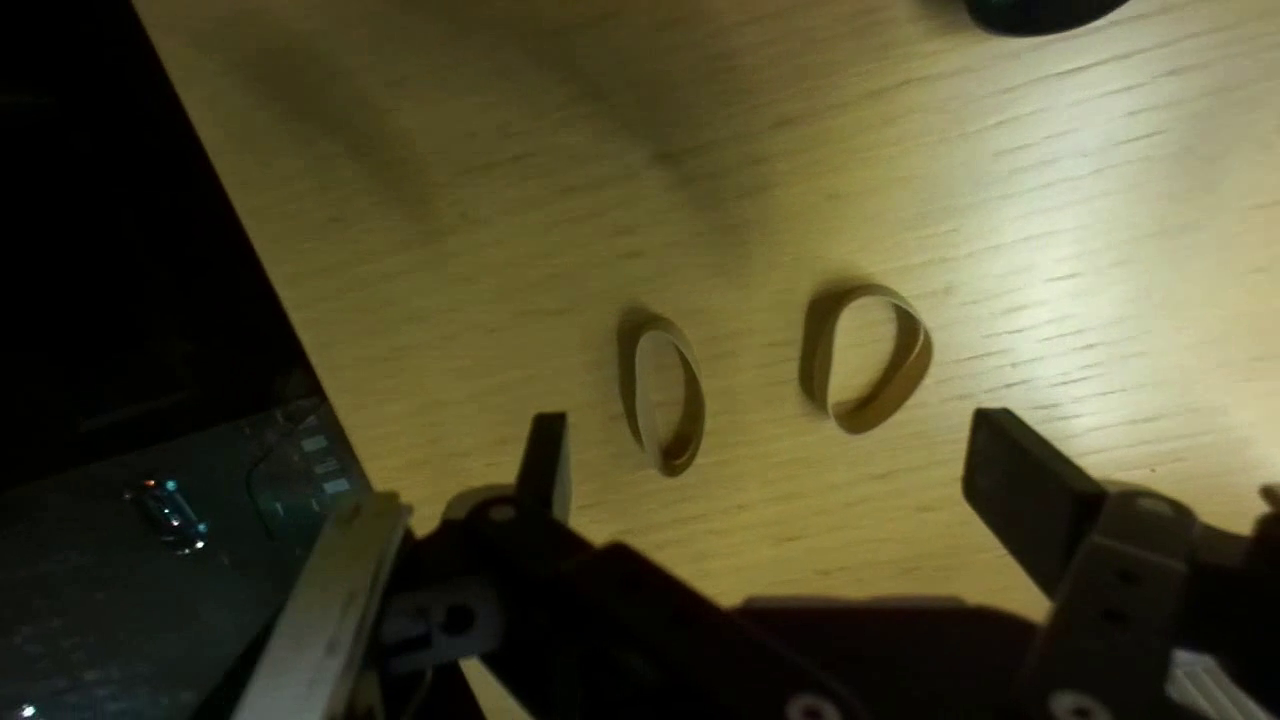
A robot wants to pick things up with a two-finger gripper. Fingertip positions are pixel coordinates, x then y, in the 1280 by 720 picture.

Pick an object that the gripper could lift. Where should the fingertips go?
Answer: [[650, 284], [683, 500]]

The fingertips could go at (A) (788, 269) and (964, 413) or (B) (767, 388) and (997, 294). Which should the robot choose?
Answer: A

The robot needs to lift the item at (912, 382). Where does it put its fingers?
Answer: [[807, 292], [929, 407]]

